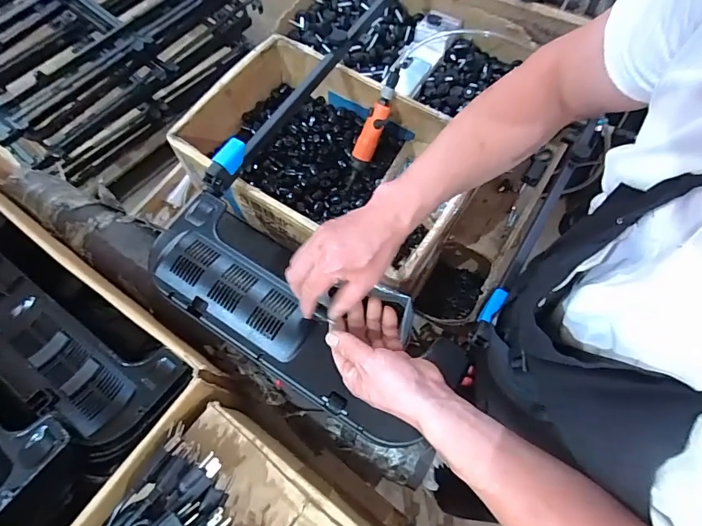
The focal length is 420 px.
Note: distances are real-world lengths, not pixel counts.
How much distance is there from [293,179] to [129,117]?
1121 mm

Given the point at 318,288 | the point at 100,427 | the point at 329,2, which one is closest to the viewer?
the point at 318,288

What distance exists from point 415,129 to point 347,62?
0.805 ft

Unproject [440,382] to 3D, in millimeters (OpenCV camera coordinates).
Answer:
(97, 130, 458)

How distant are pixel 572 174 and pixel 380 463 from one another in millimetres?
549

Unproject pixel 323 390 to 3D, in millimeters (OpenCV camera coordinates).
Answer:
(-37, 168, 549)

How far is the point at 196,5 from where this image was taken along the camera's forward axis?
1.686m

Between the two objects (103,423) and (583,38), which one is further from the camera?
(103,423)

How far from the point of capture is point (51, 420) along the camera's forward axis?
1.712 feet

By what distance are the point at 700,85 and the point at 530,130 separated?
0.627ft

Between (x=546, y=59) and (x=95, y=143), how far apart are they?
1665mm

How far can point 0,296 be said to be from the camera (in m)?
0.629

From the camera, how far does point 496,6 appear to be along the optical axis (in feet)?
3.069

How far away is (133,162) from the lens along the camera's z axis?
1662mm

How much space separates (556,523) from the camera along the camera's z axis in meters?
0.369

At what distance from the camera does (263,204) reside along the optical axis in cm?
73.5

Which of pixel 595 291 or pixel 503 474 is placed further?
pixel 503 474

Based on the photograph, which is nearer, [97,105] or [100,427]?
[100,427]

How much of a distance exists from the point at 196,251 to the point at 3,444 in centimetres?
33.5

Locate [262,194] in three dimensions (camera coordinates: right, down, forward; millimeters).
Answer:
(-154, -118, 718)

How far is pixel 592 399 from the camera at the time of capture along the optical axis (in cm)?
34.2

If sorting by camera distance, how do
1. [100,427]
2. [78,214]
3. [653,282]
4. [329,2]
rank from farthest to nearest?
1. [329,2]
2. [78,214]
3. [100,427]
4. [653,282]

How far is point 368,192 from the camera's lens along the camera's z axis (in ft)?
2.931
